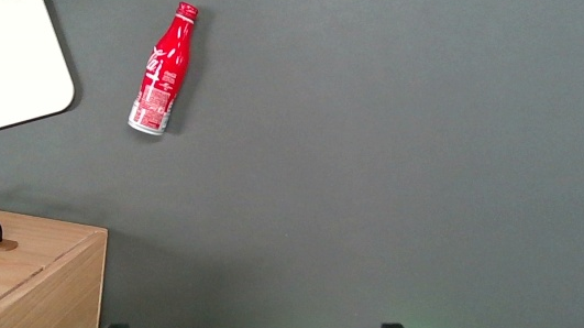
Please work out how wide the bottle at (x=166, y=67) is.
5.2 cm or so.

Sanity check: how long is the bottle at (x=166, y=67) really?
Around 18.7 cm long.

